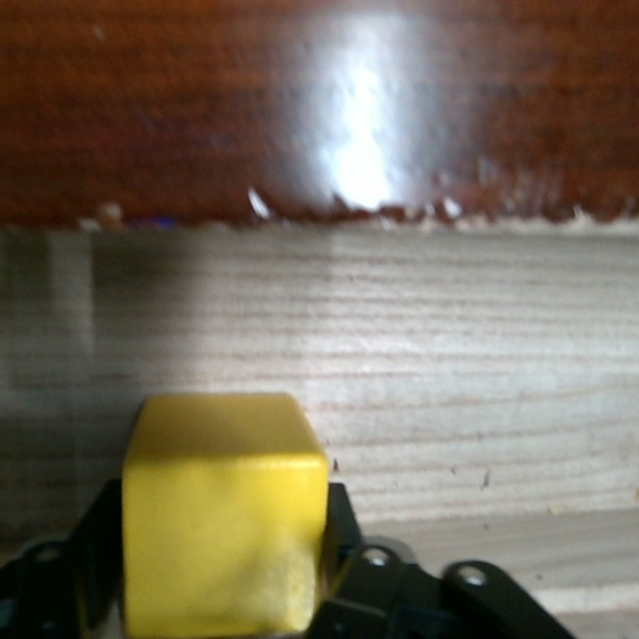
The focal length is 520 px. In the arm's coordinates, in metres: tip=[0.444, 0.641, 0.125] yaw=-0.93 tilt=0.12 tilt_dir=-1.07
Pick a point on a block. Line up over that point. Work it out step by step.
Block: pixel (221, 511)
Where the gripper would land: (230, 509)
Error right in the picture ~ -0.004 m
Error up in the picture ~ 0.021 m
Picture right, in the arm's axes = (cos(yaw), sin(yaw)) = (cos(-0.93), sin(-0.93)) = (0.598, -0.802)
Picture up, in the arm's axes = (-sin(yaw), cos(yaw)) = (0.802, 0.598)
Move = error right * picture right + error up * picture up = -0.004 * (0.598, -0.802) + 0.021 * (0.802, 0.598) = (0.014, 0.016) m
Target = tip + move = (0.444, 0.641) + (0.014, 0.016) = (0.458, 0.657) m
Length of the move = sqrt(0.014**2 + 0.016**2) = 0.021 m
Lined up already (within 0.02 m)? 0.021 >= 0.02, so no
